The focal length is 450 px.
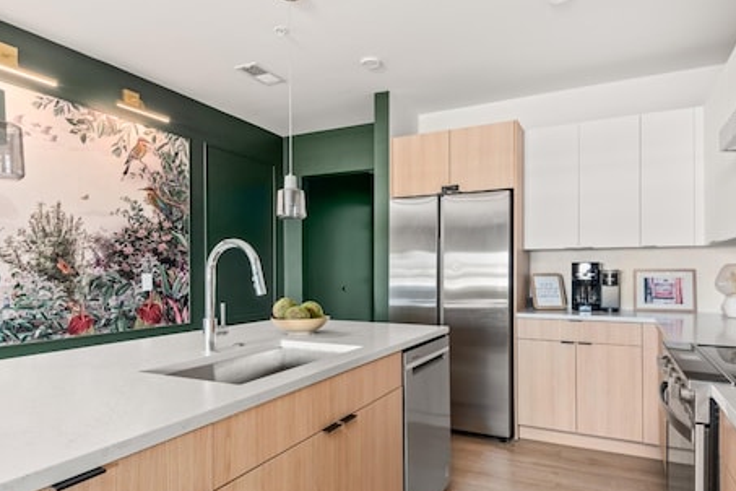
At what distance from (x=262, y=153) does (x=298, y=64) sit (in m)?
1.66

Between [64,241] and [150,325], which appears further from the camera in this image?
[150,325]

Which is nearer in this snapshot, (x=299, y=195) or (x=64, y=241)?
(x=299, y=195)

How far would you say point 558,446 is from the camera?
316cm

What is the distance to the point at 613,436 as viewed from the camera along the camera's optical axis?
2.99 m

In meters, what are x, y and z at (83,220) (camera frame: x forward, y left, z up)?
(2.98, 1.87, 0.16)

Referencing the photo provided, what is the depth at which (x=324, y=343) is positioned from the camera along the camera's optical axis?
1.89 m

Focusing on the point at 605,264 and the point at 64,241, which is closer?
the point at 64,241

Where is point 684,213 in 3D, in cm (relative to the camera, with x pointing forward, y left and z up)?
(314, -217, 21)

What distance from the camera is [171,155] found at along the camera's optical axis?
3.67 metres

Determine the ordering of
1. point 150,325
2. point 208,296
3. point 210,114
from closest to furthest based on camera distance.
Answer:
point 208,296 → point 150,325 → point 210,114

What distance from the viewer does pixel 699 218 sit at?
310 cm

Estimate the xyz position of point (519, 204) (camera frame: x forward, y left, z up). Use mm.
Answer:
(3435, -1137, 306)

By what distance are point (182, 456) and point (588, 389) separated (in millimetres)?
2926

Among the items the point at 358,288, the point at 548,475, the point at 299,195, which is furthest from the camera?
the point at 358,288

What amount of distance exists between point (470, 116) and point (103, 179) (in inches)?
118

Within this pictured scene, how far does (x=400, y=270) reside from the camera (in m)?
3.72

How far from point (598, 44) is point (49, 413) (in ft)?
11.1

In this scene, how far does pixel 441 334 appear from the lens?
232 cm

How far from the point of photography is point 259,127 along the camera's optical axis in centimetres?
477

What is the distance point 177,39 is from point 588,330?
3317 mm

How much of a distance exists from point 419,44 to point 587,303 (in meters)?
2.26

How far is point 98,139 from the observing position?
3111 millimetres
